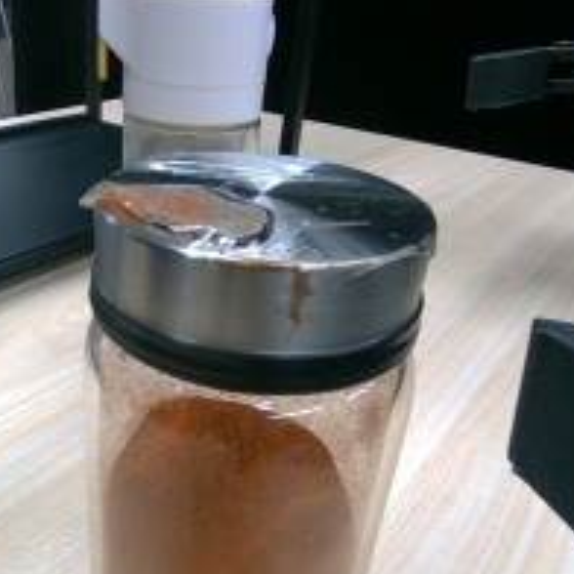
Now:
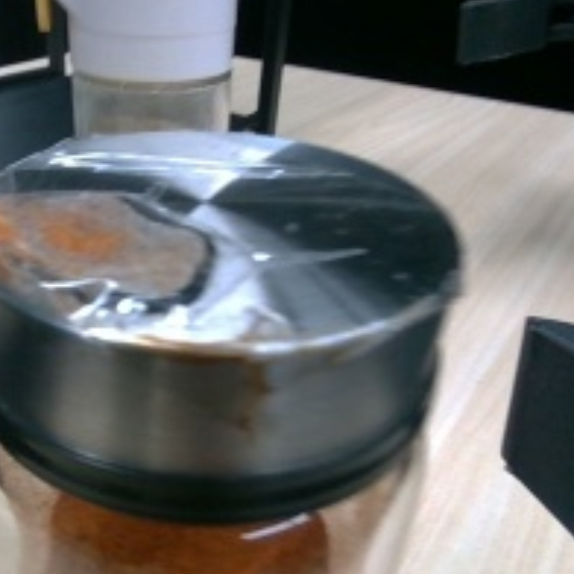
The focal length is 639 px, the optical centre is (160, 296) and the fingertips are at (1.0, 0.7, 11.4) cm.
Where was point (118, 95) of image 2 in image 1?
[163, 135]
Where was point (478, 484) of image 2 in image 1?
[470, 473]
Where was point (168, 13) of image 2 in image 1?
[209, 68]
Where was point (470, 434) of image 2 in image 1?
[464, 434]
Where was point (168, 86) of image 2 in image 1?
[206, 129]
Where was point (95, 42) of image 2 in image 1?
[146, 90]
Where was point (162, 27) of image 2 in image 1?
[204, 80]
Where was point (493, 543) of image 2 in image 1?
[480, 518]
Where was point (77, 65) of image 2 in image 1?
[128, 110]
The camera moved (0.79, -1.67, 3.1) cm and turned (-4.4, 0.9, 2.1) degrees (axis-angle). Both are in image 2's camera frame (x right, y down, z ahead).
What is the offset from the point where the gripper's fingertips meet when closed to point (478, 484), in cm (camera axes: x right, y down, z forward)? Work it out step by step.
Match in image 1: (470, 473)
Lens distortion: small
With the camera's turn undone = (470, 473) rotated by (4.4, -0.9, -2.1) degrees = (458, 409)
Parallax in y = 409 - 484 = -75 px
Pixels from centre = 409 - 296 = 113 px
Depth = (focal length * move down - pixels from centre * move ahead) / parallax = (639 * (-1.67) - 113 * 3.1) / (-75) = (-1067.13 - 350.3) / (-75) = -1417.43 / (-75) = 18.9 cm
Right of the camera = (x - centre x) * depth / focal length = (478 - 160) * 18.9 / 639 = 9.4 cm
Down from the camera = (y - centre y) * depth / focal length = (484 - 296) * 18.9 / 639 = 5.6 cm
Offset = (right, down, depth) - fingertips = (9.4, 5.6, 18.9) - (1.0, 0.7, 11.4) = (8.4, 4.9, 7.5) cm
Between the fingers? no
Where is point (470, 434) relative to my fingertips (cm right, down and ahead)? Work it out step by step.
Match in image 1: (464, 434)
Lens distortion: small
With the camera's turn undone = (464, 434) rotated by (4.4, -0.9, -2.1) degrees = (452, 372)
Parallax in y = 372 - 434 = -62 px
Pixels from centre = 372 - 296 = 76 px
Depth = (focal length * move down - pixels from centre * move ahead) / parallax = (639 * (-1.67) - 76 * 3.1) / (-62) = (-1067.13 - 235.6) / (-62) = -1302.73 / (-62) = 21.0 cm
Right of the camera = (x - centre x) * depth / focal length = (470 - 160) * 21.0 / 639 = 10.2 cm
Down from the camera = (y - centre y) * depth / focal length = (434 - 296) * 21.0 / 639 = 4.5 cm
Offset = (right, down, depth) - fingertips = (10.2, 4.5, 21.0) - (1.0, 0.7, 11.4) = (9.2, 3.8, 9.6) cm
Between the fingers? no
